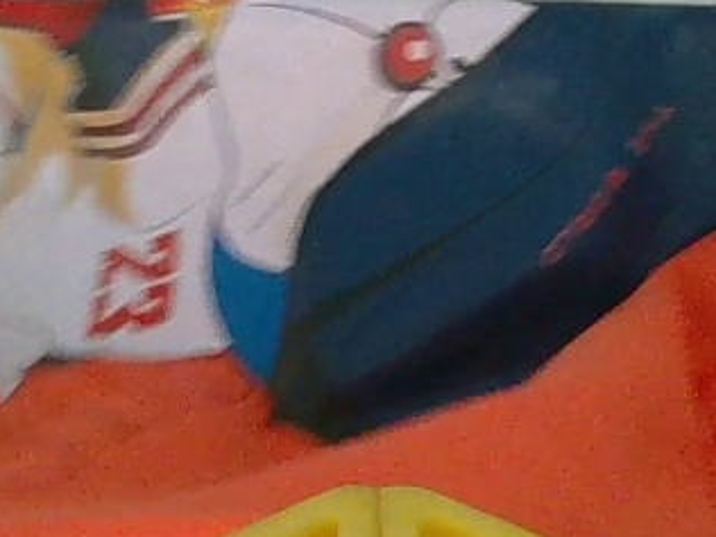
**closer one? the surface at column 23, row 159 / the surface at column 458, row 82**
The nearer one is the surface at column 458, row 82.

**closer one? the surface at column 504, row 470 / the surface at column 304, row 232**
The nearer one is the surface at column 504, row 470.

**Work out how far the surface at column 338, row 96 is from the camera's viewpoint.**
Close to 27.1 centimeters.

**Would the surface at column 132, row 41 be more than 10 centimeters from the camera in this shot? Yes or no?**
yes

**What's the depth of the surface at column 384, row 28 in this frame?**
26.5 centimeters, roughly.

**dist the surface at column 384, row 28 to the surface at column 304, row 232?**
About 6.7 centimeters, straight-line.

